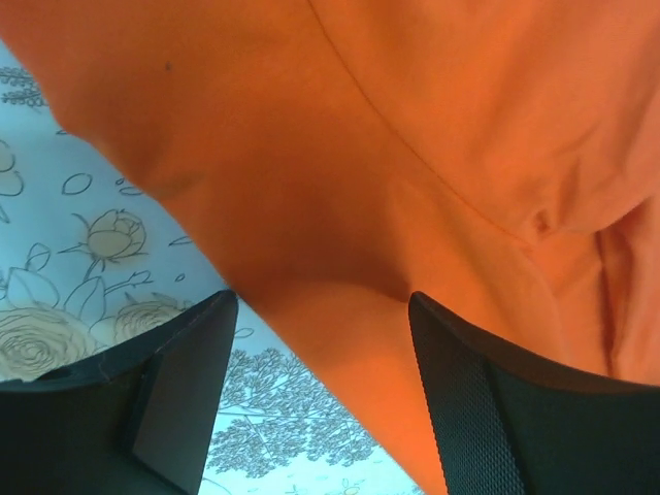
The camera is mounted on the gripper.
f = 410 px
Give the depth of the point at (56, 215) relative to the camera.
122 mm
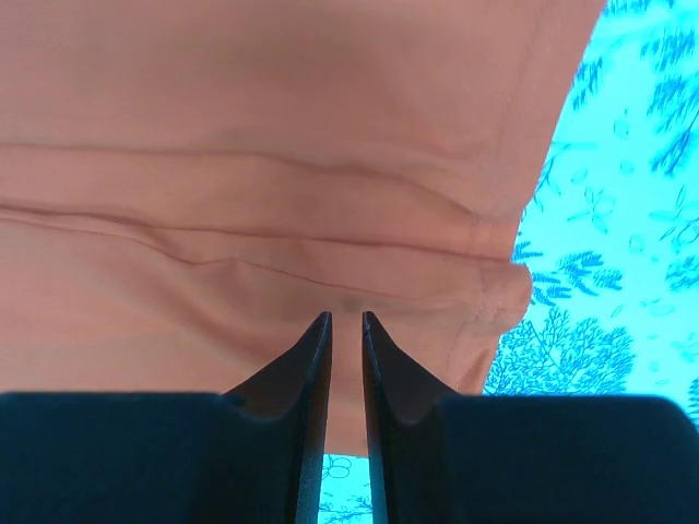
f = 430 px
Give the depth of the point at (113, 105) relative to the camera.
140 mm
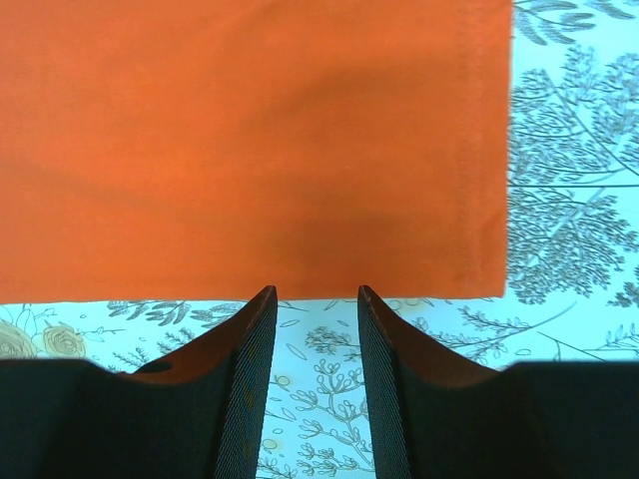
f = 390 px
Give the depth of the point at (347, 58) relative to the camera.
150 mm
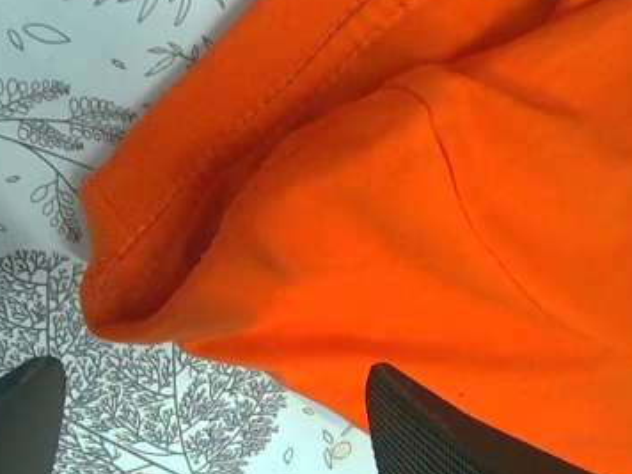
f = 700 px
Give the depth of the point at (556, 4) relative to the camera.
180 mm
